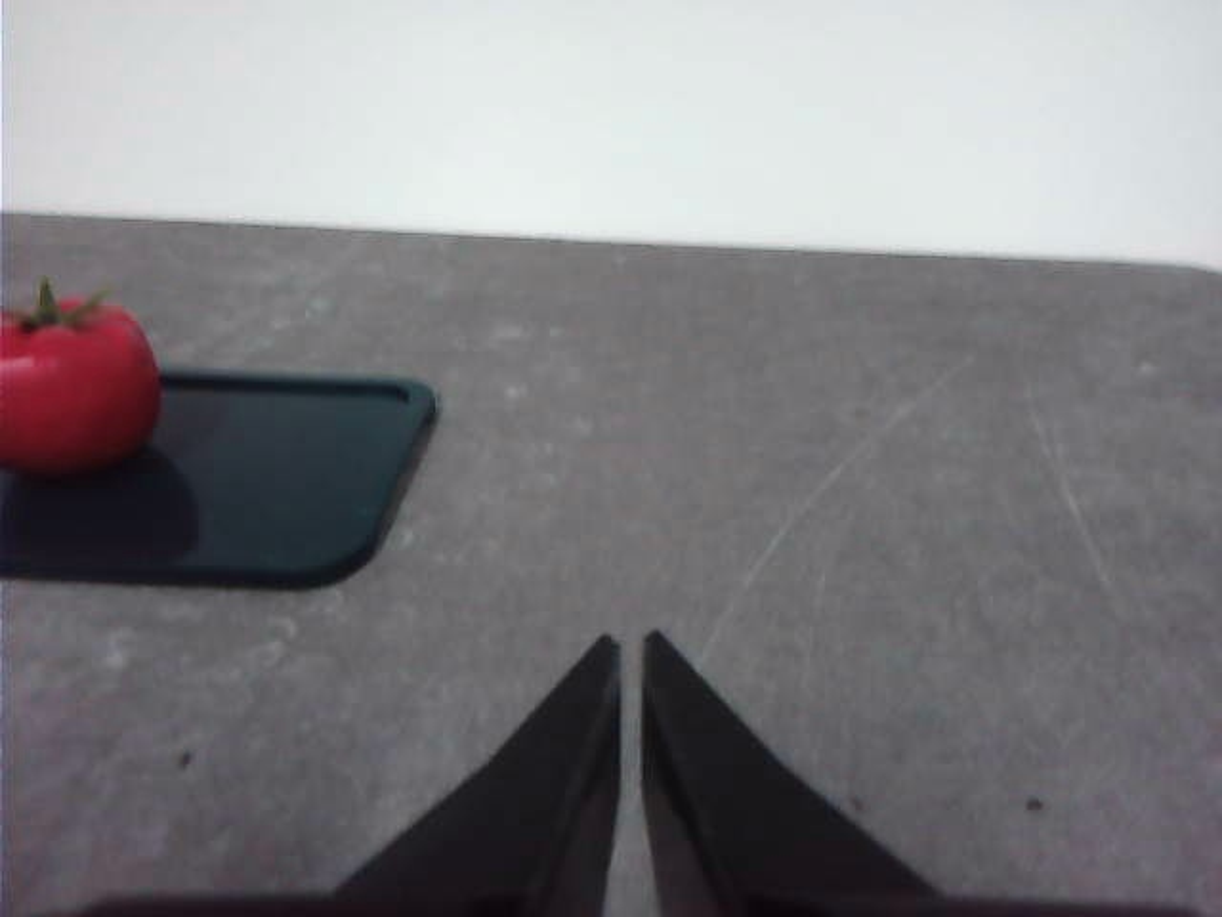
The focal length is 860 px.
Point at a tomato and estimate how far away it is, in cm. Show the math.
Pixel: (75, 383)
Edges: (81, 300), (81, 469)
Span in pixels = 469 - 300 = 169 px
Real span ≈ 7.1 cm
Distance from the camera = focal length × real span / span in pixels = 860 × 7.1 / 169 = 36.1 cm
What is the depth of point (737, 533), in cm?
35.8
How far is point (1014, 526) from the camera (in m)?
0.372
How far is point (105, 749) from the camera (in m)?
0.254
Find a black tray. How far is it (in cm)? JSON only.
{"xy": [270, 488], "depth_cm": 36.7}
